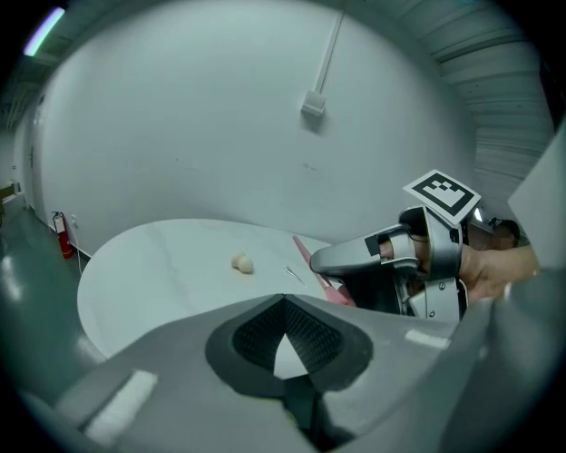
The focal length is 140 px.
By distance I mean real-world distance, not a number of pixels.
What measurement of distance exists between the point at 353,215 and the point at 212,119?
2.604ft

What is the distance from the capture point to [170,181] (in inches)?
19.81

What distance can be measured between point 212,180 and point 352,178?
2.100 feet

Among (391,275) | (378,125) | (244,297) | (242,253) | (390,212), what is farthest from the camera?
(390,212)

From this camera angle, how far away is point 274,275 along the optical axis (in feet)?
1.11

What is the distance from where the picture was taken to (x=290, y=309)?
0.10 meters

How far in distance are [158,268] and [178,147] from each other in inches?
20.68

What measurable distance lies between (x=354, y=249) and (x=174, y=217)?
2.438 ft

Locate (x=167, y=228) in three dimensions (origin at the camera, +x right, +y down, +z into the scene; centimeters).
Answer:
(-38.6, 0.6, 37.6)

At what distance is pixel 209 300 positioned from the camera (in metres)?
0.21

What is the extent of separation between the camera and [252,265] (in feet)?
1.05

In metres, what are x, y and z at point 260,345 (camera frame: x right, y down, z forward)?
(-0.014, 0.077, 0.071)

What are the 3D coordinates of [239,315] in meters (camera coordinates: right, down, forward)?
(-0.026, 0.052, 0.070)

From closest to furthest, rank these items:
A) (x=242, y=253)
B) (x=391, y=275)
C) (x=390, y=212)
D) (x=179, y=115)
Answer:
(x=391, y=275)
(x=242, y=253)
(x=179, y=115)
(x=390, y=212)

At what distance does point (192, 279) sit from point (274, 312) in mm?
243

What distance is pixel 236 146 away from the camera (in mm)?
497

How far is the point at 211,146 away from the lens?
1.582 feet

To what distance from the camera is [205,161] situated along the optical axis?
0.50 m

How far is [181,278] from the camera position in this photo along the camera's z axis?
9.26 inches

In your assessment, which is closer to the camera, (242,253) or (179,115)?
(242,253)

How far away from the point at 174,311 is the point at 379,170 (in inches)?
35.88

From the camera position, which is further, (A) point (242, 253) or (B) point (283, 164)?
(B) point (283, 164)

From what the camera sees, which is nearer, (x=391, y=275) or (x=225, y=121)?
(x=391, y=275)
